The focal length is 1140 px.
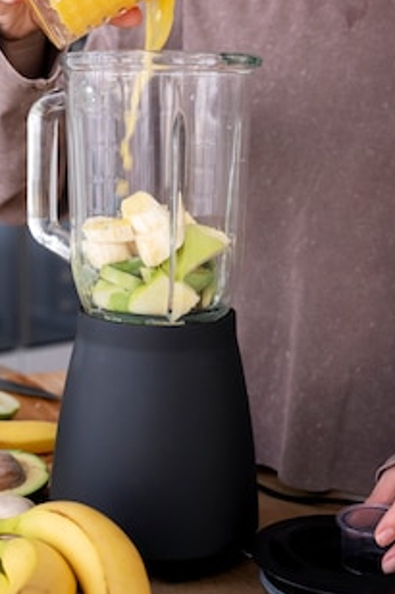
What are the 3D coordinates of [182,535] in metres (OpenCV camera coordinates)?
(-0.01, 0.17, 0.81)

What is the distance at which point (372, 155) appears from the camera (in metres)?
1.15

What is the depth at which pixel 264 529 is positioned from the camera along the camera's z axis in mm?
864

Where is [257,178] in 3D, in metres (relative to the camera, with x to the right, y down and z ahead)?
(0.06, -0.12, 1.20)

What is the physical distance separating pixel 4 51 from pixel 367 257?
16.6 inches

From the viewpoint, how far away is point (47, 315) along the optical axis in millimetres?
3124

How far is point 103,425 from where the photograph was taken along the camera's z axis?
80 centimetres

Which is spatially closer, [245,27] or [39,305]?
[245,27]

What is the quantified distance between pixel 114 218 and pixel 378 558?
1.01 ft

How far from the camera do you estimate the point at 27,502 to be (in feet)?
2.84

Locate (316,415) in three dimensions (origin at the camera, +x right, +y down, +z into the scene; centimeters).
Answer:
(12, 12, 121)

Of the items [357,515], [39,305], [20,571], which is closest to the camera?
[20,571]

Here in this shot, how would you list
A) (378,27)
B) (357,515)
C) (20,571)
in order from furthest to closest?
1. (378,27)
2. (357,515)
3. (20,571)

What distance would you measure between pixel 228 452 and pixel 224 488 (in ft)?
0.08

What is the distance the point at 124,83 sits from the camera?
32.8 inches

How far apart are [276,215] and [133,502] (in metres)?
0.47

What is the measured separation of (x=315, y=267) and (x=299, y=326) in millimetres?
65

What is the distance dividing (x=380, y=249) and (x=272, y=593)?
46cm

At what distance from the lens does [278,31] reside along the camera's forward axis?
3.92ft

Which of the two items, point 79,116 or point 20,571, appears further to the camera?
point 79,116

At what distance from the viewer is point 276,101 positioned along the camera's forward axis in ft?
3.87

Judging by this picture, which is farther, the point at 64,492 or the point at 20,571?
the point at 64,492

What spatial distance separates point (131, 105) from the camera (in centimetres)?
84
